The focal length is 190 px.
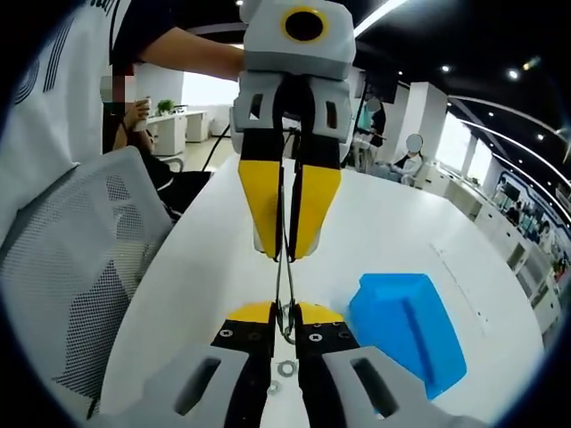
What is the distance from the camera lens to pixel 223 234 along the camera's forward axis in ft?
0.978

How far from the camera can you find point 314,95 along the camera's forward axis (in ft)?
0.344

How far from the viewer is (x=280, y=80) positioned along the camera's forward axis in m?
0.104

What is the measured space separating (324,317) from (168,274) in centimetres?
21.6

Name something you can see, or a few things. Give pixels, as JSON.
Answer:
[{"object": "tweezers", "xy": [284, 268]}]

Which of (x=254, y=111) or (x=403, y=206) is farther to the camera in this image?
(x=403, y=206)

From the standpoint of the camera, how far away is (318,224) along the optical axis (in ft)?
0.294

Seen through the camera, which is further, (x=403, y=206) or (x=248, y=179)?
(x=403, y=206)

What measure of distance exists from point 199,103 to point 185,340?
16.324 ft

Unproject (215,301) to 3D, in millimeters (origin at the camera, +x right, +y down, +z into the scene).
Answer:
(-84, 98, 197)

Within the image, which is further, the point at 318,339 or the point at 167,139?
the point at 167,139

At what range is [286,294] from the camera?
22.6 cm

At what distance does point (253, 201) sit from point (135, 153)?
0.267 meters

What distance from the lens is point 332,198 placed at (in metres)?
0.092

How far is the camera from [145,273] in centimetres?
19.9

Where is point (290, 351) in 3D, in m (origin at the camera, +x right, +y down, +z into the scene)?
(0.004, 0.139, 0.162)

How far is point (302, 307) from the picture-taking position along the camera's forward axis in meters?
0.101

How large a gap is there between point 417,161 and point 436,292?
2.426m
